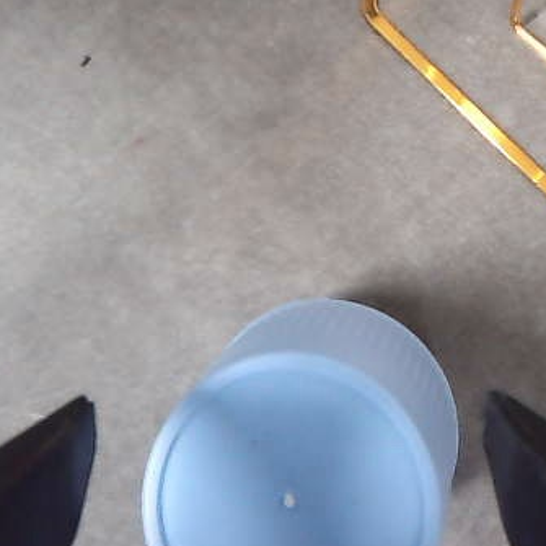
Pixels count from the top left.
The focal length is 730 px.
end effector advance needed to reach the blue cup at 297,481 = 20 millimeters
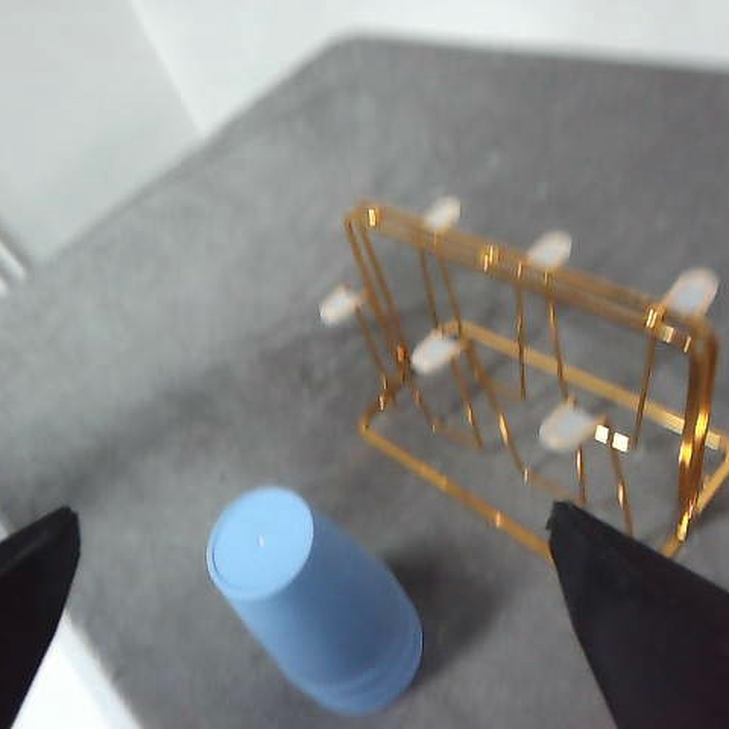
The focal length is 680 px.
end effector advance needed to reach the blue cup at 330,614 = 160 millimeters
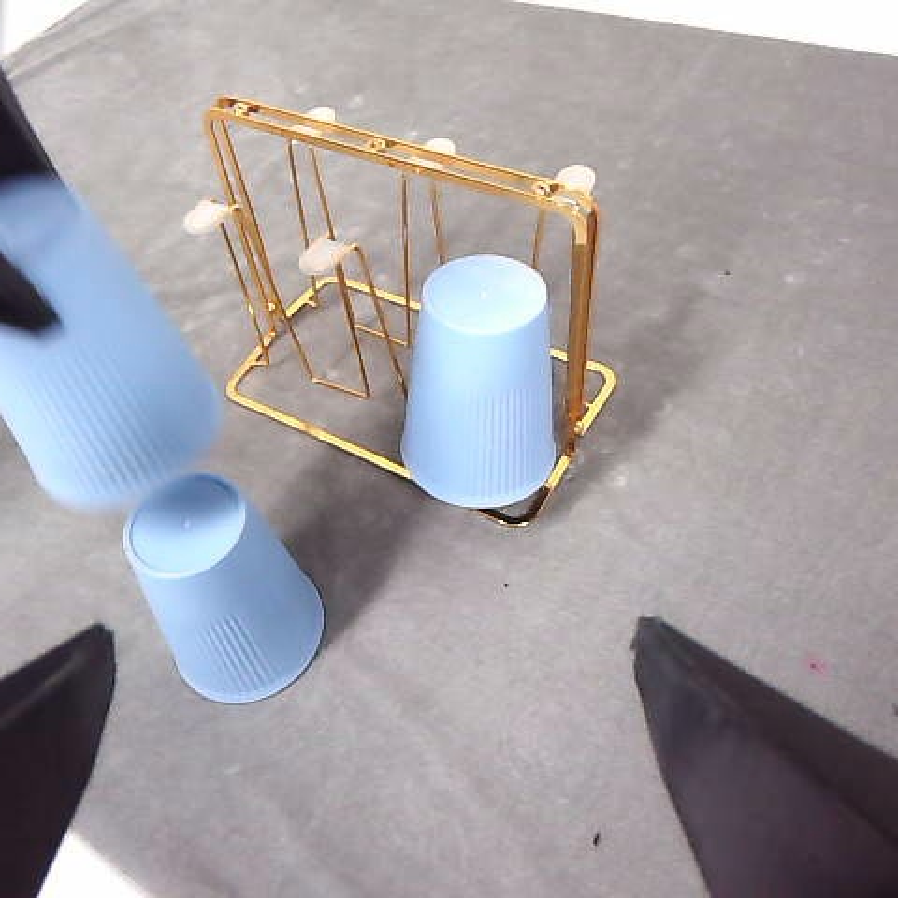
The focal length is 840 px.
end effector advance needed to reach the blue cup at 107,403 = 160 millimeters
